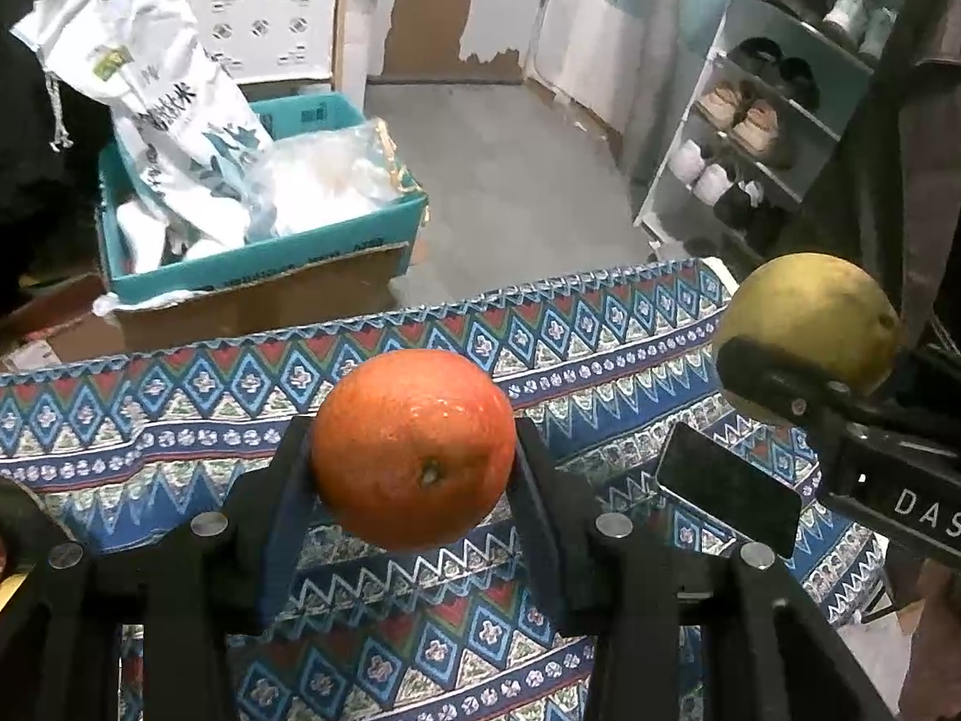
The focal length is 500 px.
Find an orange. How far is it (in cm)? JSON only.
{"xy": [413, 449], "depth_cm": 9.0}
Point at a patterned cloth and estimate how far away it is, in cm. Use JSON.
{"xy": [330, 647], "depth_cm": 23.3}
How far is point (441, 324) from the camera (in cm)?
39.6
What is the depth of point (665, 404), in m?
0.398
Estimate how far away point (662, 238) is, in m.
1.185
